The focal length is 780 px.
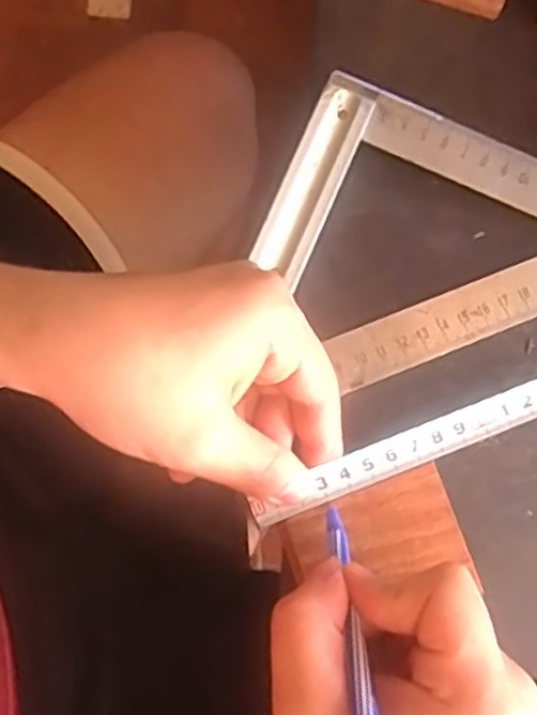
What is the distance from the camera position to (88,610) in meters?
0.492

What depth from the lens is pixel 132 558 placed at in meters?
0.501

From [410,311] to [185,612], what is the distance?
10.01 inches

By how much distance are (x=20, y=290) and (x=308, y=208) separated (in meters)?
0.133

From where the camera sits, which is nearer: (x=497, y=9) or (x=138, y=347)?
(x=138, y=347)

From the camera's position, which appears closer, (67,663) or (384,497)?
(384,497)

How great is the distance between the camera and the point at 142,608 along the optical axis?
493 mm

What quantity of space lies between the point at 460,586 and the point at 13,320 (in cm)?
17.0

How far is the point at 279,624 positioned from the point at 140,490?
0.856 ft

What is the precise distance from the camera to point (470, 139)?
0.349 meters

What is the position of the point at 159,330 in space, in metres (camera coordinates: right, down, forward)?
(-0.036, -0.009, 0.267)

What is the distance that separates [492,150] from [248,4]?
3.473 ft

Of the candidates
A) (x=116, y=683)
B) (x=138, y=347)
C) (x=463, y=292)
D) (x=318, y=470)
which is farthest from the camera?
(x=116, y=683)

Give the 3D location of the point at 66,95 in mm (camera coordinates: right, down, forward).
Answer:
(-150, -197, 589)

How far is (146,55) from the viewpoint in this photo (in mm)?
622

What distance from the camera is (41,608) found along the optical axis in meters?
0.489

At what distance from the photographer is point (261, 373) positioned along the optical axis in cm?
28.7

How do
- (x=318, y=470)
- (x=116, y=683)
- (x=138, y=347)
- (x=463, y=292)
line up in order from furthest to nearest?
1. (x=116, y=683)
2. (x=463, y=292)
3. (x=318, y=470)
4. (x=138, y=347)

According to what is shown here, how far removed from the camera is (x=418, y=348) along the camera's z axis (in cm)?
34.8

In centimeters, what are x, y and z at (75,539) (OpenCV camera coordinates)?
(-11.7, 11.1, 50.2)

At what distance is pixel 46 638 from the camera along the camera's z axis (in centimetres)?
48.4

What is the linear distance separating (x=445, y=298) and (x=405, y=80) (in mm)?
105

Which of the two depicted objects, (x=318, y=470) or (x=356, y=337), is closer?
(x=318, y=470)
